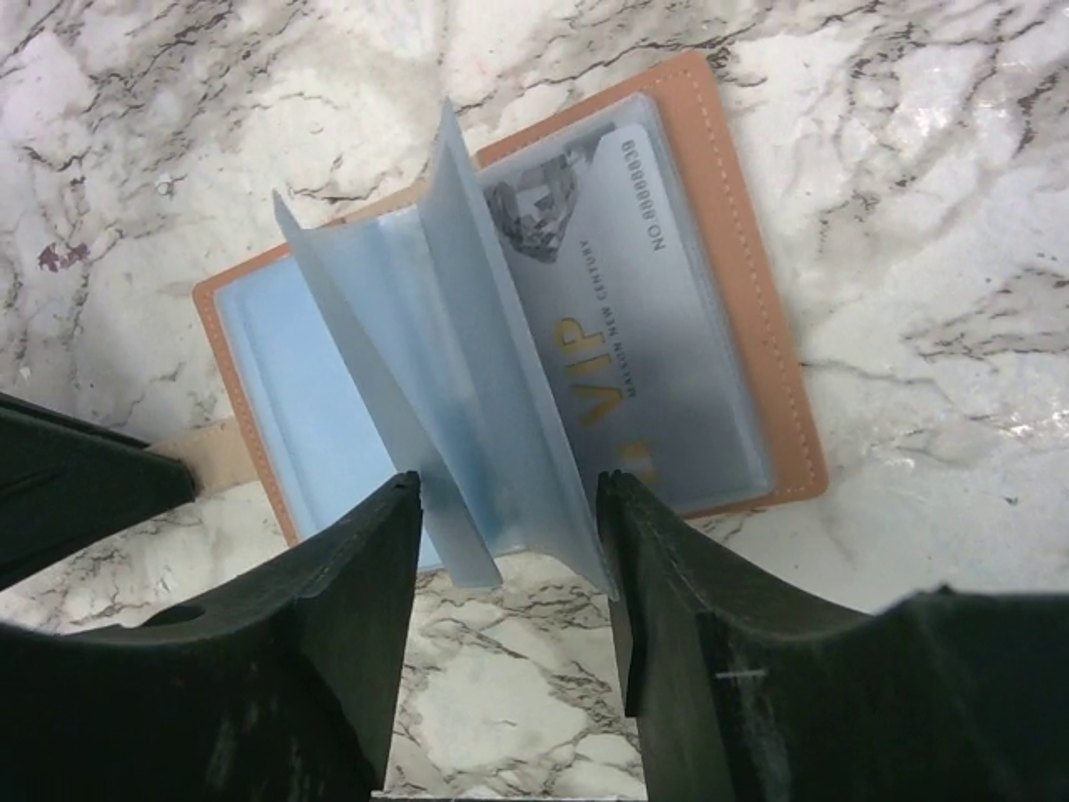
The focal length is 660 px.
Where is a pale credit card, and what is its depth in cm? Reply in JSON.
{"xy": [640, 363], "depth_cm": 15.7}
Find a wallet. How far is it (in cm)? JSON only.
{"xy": [552, 316], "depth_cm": 16.1}
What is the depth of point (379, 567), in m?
0.114
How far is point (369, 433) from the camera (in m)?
0.184
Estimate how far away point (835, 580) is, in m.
0.160
